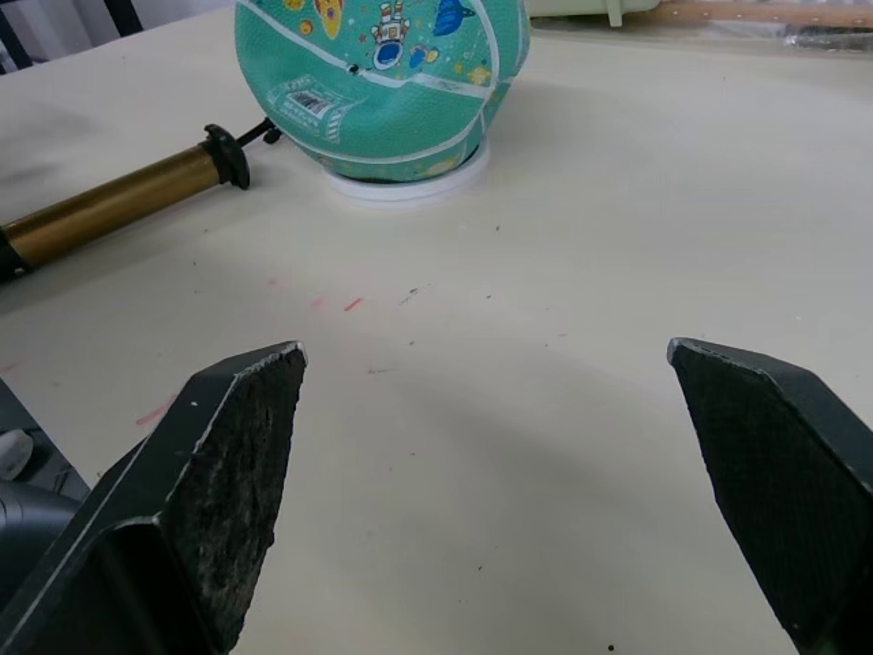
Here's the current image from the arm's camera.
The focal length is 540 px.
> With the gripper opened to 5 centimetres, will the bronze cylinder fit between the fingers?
Yes.
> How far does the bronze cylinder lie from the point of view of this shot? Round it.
32 centimetres.
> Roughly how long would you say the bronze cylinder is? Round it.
13 centimetres.
